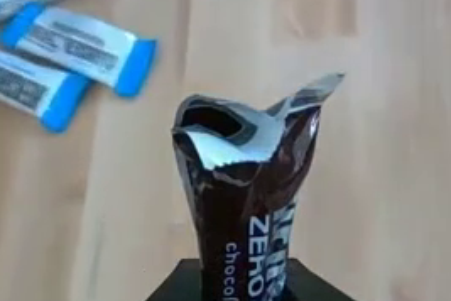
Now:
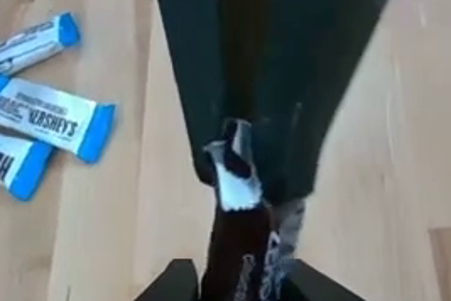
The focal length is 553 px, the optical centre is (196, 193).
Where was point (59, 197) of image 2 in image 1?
[95, 130]
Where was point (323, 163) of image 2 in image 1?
[374, 111]
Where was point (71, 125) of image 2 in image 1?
[109, 58]
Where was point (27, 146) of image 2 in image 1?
[62, 76]
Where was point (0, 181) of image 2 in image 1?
[32, 111]
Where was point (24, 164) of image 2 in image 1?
[57, 95]
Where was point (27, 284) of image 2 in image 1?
[58, 217]
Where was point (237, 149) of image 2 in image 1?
moved
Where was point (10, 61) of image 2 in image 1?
out of view
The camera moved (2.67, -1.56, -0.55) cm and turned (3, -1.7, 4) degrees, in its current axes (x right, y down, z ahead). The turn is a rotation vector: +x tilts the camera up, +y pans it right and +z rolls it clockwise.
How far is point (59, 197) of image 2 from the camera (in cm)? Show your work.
In image 1: (95, 130)
Lens distortion: small
With the camera's turn undone = (95, 130) rotated by (-3, 1.7, -4) degrees = (109, 166)
Disparity in x = 109 − 59 = 50 px
Pixels from centre = 109 − 196 = -87 px
Depth = (focal length × move right − pixels from centre × move ahead) ÷ disparity = (553 × 2.67 − (-87) × (-0.55)) ÷ 50 = (1476.51 − 47.85) ÷ 50 = 1428.66 ÷ 50 = 28.6 cm
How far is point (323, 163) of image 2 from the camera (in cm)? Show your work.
In image 1: (374, 111)
Lens distortion: small
With the camera's turn undone = (374, 111) rotated by (-3, 1.7, -4) degrees = (386, 127)
Disparity in x = 386 − 323 = 63 px
Pixels from centre = 386 − 196 = 190 px
Depth = (focal length × move right − pixels from centre × move ahead) ÷ disparity = (553 × 2.67 − 190 × (-0.55)) ÷ 63 = (1476.51 − (-104.5)) ÷ 63 = 1581.01 ÷ 63 = 25.1 cm
